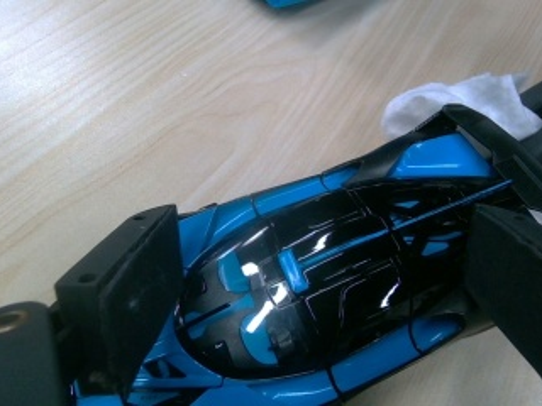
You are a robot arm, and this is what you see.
**Please compute the straight-line distance between the toy car at 310,286 and the spot at 486,276.
1. 0.020m
2. 0.040m
3. 0.010m**
2.

**Please compute the straight-line distance between the spot at 78,252 and the spot at 188,131.
1. 0.064m
2. 0.127m**
1.

**Please compute the straight-line distance between the spot at 310,70 and the spot at 422,207.
1. 0.065m
2. 0.112m
3. 0.193m**
2.

**Please compute the straight-line distance between the spot at 119,219 and the spot at 176,257.
1. 0.237m
2. 0.119m
3. 0.060m
4. 0.469m**
3.

**What's the depth of the toy car at 310,286 in this frame?
1. 0.044m
2. 0.079m
3. 0.025m**
2.

**The spot at 422,207 nearer to the lens than the spot at 119,219?
1. Yes
2. No**
1.

**Looking at this photo, is the spot at 486,276 farther from the camera than the spot at 188,131?
1. No
2. Yes**
1.

